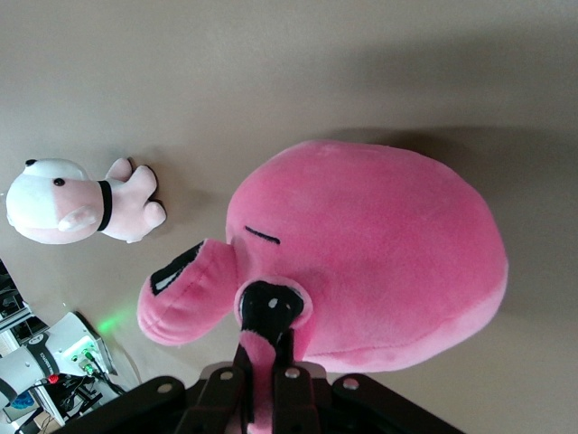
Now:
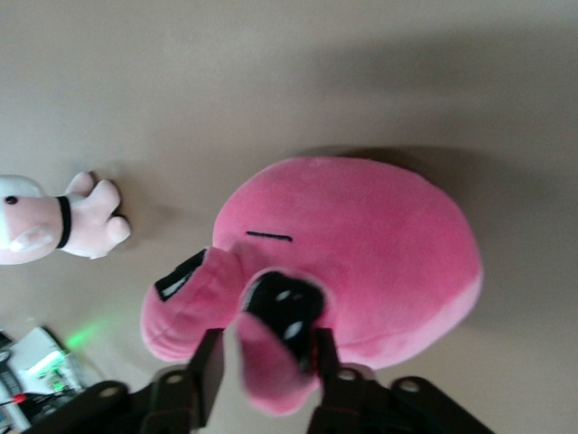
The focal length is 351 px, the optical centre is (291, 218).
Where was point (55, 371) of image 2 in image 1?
[86, 354]
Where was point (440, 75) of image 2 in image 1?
[489, 51]
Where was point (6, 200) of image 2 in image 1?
[54, 181]
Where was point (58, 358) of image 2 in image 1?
[89, 342]
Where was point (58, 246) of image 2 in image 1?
[99, 228]
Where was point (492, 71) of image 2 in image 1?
[546, 44]
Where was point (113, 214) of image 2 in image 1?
[149, 199]
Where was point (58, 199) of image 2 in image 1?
[99, 183]
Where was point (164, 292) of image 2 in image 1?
moved
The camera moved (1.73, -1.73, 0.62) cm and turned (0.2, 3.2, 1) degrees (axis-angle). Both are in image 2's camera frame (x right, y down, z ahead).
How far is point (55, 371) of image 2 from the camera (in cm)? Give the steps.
Match in image 1: (86, 354)
Lens distortion: small
Without the rotation = (86, 354) rotated by (-0.2, -3.2, -1) degrees = (61, 364)
Shift in y = 364 - 371 = -7 px, too small to triangulate
Depth ≈ 101.6 cm
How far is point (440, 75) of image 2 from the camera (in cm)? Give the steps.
Match in image 1: (489, 51)
Lens distortion: small
Without the rotation = (489, 51) rotated by (-0.2, -3.2, -1) degrees = (461, 54)
Shift in x = 461 - 440 = 21 px
Pixels from centre = 461 - 291 = 170 px
Depth = (focal length * move right - pixels from centre * move ahead) / shift = (351 * 1.73 - 170 * 0.62) / 21 = (607.23 - 105.4) / 21 = 501.83 / 21 = 23.9 cm
